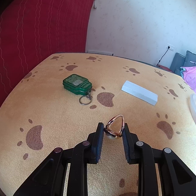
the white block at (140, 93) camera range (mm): 211
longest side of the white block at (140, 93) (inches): 4
